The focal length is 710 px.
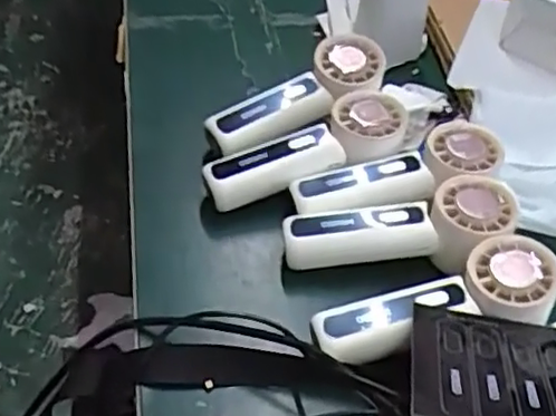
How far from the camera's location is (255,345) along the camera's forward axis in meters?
0.418

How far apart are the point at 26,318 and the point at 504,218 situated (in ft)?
3.346

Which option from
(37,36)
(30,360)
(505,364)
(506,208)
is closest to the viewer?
(505,364)

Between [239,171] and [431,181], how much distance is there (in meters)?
0.135

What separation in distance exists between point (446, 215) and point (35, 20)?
5.702 ft

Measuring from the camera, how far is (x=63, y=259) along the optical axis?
1.374 metres

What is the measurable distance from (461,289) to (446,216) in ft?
0.191

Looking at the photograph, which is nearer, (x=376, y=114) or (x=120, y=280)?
(x=376, y=114)

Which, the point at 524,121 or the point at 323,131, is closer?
the point at 323,131

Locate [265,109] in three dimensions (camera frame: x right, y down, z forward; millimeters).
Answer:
(-10, -76, 555)

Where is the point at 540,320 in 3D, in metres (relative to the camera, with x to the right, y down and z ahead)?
(0.160, 0.069, 0.420)

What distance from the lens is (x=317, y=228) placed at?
473 mm

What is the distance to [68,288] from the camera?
1.323m

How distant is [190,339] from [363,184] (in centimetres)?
16.7

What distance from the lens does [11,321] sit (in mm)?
1269

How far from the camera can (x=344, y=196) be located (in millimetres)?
498

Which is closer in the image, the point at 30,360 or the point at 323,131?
the point at 323,131

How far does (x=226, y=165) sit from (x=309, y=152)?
0.061 metres

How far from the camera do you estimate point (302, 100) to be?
0.564 m

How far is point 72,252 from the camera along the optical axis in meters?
1.369

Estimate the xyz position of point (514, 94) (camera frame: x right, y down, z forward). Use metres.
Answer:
(0.209, -0.101, 0.620)

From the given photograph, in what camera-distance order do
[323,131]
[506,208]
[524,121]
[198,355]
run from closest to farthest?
[198,355]
[506,208]
[323,131]
[524,121]

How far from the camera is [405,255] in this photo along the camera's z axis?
1.578 ft
